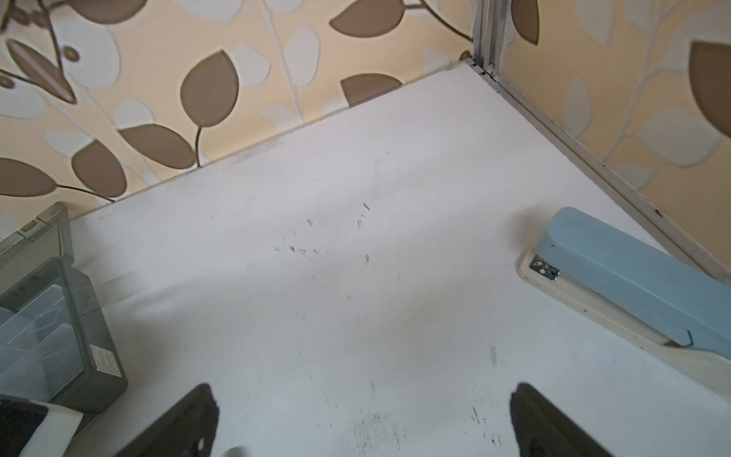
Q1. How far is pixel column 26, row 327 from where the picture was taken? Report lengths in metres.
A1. The z-distance from the camera to pixel column 26, row 327 is 0.316 metres.

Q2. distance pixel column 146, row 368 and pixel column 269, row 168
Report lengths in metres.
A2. The direct distance between pixel column 146, row 368 and pixel column 269, row 168 works out to 0.276 metres.

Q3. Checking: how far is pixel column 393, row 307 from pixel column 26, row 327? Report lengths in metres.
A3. Measured point to point, pixel column 393, row 307 and pixel column 26, row 327 are 0.399 metres apart.

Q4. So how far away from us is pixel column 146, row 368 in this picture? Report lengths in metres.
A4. Pixel column 146, row 368 is at a depth of 0.302 metres.

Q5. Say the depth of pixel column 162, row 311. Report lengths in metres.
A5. The camera is separated from pixel column 162, row 311 by 0.339 metres.

